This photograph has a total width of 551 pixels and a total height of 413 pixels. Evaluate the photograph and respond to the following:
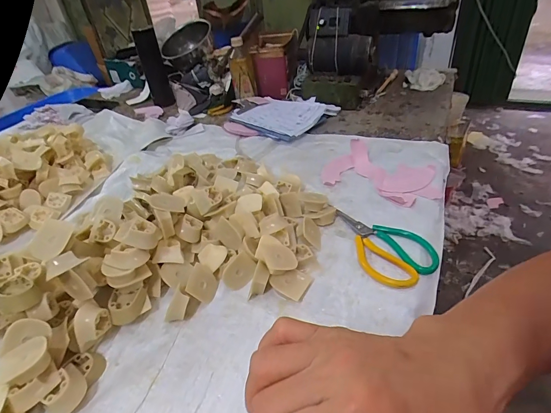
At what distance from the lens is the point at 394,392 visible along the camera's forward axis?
0.148 m

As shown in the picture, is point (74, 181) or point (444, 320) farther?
point (74, 181)

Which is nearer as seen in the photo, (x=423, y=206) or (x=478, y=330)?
(x=478, y=330)

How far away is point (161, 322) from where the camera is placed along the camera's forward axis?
0.425 metres

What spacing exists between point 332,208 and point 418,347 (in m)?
0.374

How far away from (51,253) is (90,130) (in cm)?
62.5

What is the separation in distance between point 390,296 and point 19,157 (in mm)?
692

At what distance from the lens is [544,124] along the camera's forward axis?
82.86 inches

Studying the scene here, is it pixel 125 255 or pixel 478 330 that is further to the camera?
pixel 125 255

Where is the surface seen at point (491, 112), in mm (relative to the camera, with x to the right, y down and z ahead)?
(1407, -613, 2184)

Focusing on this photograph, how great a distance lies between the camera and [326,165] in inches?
26.59

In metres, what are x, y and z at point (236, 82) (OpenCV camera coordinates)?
(-0.106, -0.337, 0.906)

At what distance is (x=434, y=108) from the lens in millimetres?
811

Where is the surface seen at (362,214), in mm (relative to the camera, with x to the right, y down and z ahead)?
(143, 13, 553)

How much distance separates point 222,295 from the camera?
1.492 ft

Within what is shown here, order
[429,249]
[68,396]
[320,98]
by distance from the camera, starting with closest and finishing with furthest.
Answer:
1. [68,396]
2. [429,249]
3. [320,98]

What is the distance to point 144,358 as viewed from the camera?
39.1cm

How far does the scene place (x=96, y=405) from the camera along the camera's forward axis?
35.1 centimetres

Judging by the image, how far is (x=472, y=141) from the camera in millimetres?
1947

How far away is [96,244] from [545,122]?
2.619 meters

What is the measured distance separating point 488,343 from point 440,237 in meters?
0.338

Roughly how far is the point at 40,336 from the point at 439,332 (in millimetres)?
383

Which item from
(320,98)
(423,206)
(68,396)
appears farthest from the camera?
(320,98)
